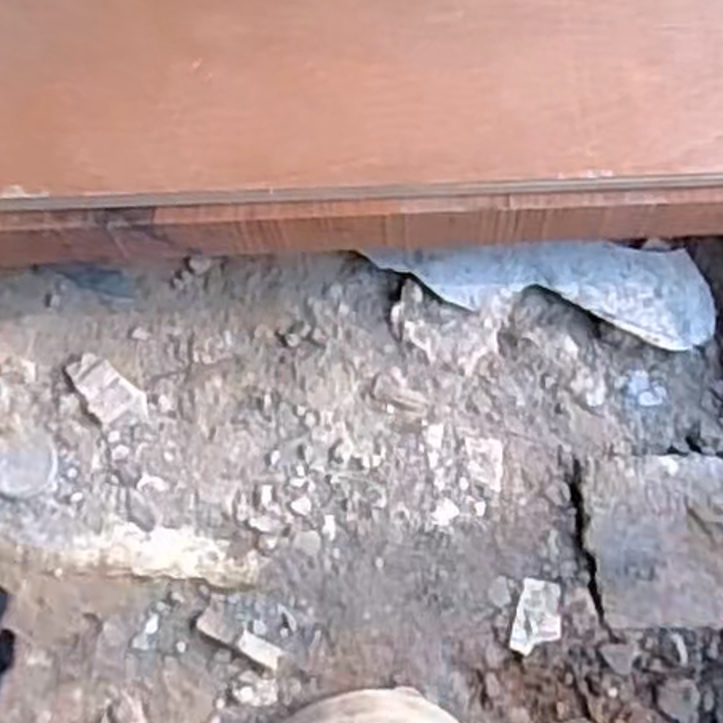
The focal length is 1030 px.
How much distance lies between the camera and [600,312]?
1.658 ft

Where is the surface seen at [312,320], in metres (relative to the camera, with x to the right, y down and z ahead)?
(-0.024, -0.022, 0.517)

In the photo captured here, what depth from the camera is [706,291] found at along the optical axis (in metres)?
0.51

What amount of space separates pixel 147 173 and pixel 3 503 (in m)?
0.18

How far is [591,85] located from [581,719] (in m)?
0.29

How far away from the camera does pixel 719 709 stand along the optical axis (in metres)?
0.50

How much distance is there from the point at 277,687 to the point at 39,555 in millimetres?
124

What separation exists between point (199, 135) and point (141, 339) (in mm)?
130

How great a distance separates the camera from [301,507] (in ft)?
1.66

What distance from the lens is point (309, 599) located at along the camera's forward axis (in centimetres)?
50.1

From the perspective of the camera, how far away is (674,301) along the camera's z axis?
1.665 feet

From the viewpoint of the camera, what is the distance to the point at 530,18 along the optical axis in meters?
0.44

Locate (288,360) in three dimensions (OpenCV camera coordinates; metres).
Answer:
(-0.035, -0.002, 0.515)

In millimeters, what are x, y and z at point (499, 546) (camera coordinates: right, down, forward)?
(66, 85, 502)

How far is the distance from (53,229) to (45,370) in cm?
10.2

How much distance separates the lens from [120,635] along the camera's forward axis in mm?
497

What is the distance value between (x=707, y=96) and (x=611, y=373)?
0.492 feet

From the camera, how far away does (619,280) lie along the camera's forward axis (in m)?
0.51
